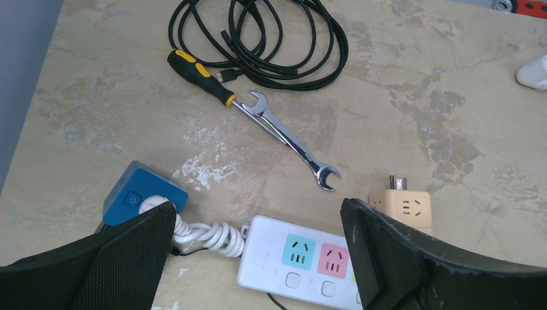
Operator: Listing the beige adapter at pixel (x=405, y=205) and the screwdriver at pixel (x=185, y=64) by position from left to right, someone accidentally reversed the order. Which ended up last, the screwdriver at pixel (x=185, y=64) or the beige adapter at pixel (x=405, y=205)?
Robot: the screwdriver
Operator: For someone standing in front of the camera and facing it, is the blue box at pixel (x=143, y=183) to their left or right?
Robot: right
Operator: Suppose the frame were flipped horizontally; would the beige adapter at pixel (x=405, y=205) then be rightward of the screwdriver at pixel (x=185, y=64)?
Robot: no
